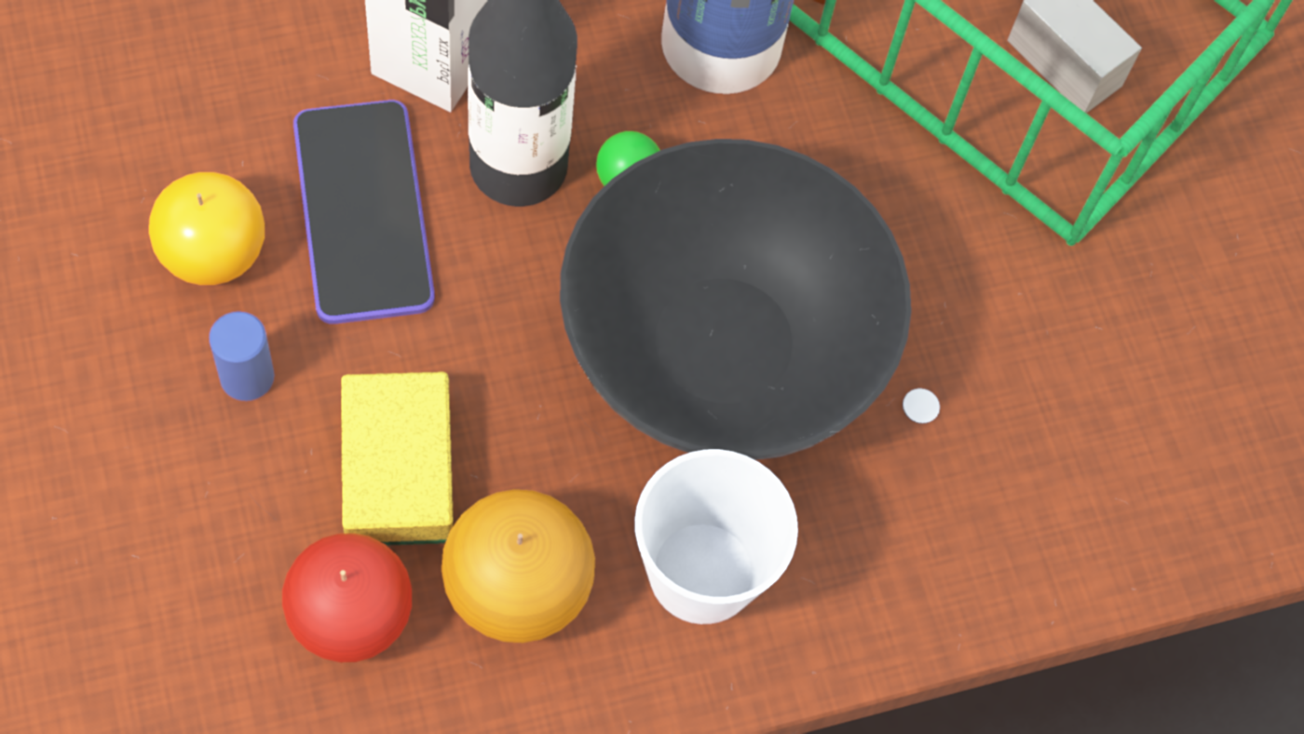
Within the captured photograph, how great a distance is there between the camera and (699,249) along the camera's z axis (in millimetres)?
1289

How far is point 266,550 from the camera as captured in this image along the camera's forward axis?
1203 mm

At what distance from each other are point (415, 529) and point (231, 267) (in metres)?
0.188

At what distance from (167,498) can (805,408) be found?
0.364 m

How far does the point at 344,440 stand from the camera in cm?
119.9

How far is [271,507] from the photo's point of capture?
1214 millimetres

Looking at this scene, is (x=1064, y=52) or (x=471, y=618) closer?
(x=471, y=618)

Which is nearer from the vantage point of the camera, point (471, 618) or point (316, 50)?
point (471, 618)

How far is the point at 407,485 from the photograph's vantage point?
1.190 meters

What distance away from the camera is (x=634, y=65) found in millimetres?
1349

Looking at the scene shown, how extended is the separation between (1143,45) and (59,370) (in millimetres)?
700

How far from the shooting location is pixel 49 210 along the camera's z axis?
127.9cm

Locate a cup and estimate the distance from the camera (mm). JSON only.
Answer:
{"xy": [713, 534], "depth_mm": 1223}

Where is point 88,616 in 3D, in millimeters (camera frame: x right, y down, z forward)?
(-307, 136, 1181)

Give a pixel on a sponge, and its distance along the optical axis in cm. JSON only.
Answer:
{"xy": [397, 457], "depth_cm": 119.6}

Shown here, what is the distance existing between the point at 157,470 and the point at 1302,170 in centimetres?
72.1

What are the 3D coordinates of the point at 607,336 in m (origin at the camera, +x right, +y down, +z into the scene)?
(-0.026, -0.017, 1.251)

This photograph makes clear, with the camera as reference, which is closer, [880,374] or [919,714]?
[880,374]

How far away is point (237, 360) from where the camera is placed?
3.898ft
